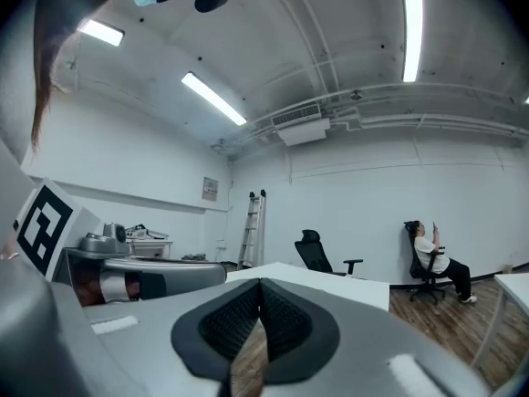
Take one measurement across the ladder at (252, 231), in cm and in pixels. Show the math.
Physical size: about 150.2 cm
Edge pixels: (247, 263), (259, 195)
Size in pixels = sqrt((259 - 247)^2 + (263 - 195)^2) = 69 px
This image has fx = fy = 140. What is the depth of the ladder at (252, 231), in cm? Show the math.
Distance = focal length * physical size / size in pixels = 140 * 150.2 / 69 = 304.8 cm
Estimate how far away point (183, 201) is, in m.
2.578
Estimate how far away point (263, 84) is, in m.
1.779
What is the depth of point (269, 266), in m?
0.947
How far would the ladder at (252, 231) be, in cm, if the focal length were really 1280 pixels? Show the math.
Distance = focal length * physical size / size in pixels = 1280 * 150.2 / 69 = 2786.3 cm
